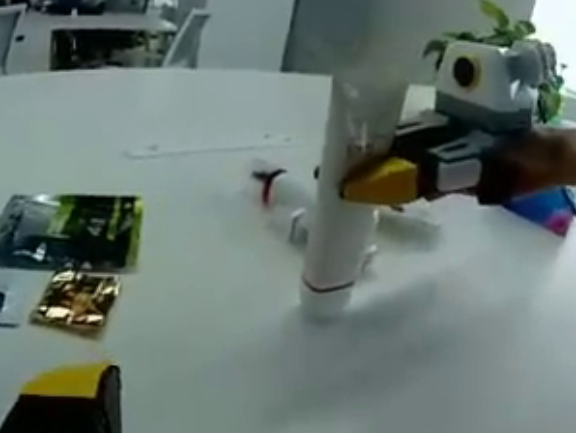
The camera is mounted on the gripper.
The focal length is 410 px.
Which is the more distant of the point at column 169, row 203 and the tall white plastic tube located at column 339, row 202? Reply in plain English.
Comparing the tall white plastic tube located at column 339, row 202 and the point at column 169, row 203, the more distant object is the point at column 169, row 203.
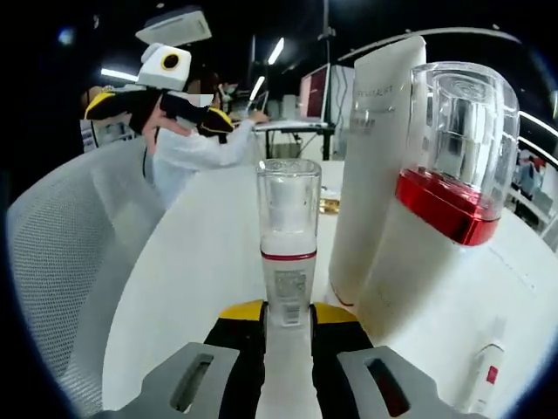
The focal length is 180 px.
Which is the more distant of the white desk located at column 200, row 279 and the tall white tube located at column 370, row 166? Reply in plain English.
Comparing the tall white tube located at column 370, row 166 and the white desk located at column 200, row 279, the more distant object is the white desk.
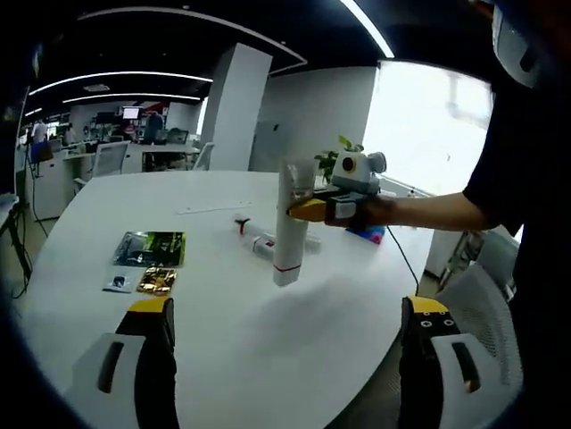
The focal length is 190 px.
Which is the more distant of the point at column 318, row 285 and the white table located at column 223, row 331? Reply in plain English.
Comparing the white table located at column 223, row 331 and the point at column 318, row 285, the more distant object is the point at column 318, row 285.
